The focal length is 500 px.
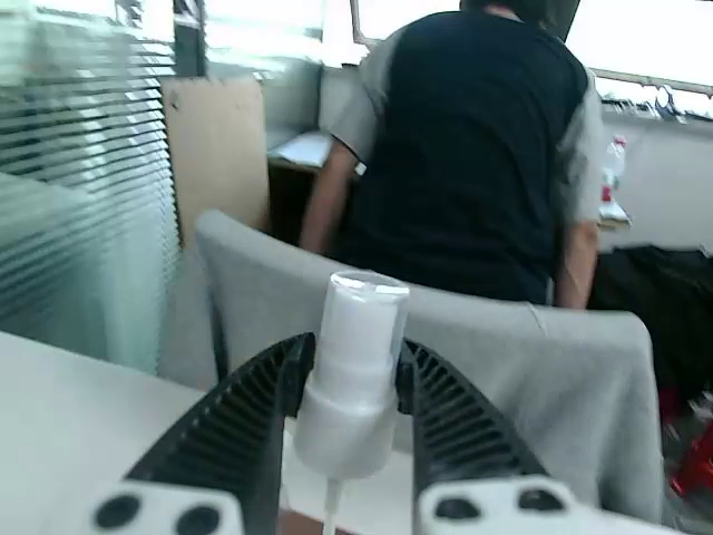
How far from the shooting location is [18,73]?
2.660 ft

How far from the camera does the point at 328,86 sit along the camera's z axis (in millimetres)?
2201

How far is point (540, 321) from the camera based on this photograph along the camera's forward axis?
0.495m

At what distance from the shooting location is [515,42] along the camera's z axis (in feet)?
2.543

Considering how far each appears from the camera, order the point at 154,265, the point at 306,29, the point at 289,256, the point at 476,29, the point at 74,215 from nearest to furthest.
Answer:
the point at 289,256, the point at 476,29, the point at 74,215, the point at 154,265, the point at 306,29

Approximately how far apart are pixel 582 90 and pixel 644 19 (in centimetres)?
142.5

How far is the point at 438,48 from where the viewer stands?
0.792 m

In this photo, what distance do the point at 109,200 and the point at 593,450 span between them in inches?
39.44

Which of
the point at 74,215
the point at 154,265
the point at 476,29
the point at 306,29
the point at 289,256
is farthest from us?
the point at 306,29

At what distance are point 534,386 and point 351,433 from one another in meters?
0.437

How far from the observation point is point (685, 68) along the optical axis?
1909mm

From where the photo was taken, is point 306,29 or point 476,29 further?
point 306,29

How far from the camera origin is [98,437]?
50.6cm

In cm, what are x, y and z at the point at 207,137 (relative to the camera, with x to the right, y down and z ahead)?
(-34.9, -28.7, 111.2)

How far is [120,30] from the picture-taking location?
3.276ft

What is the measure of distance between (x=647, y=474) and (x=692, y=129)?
6.087 feet

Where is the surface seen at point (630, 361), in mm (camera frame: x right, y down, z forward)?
(254, 90, 486)

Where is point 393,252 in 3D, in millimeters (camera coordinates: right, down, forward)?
(46, -26, 835)

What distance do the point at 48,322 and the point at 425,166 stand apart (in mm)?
759

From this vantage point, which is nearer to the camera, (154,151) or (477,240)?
(477,240)

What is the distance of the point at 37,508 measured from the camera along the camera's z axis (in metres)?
0.427

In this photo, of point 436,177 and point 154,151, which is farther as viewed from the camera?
point 154,151

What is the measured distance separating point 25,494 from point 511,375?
0.463 meters
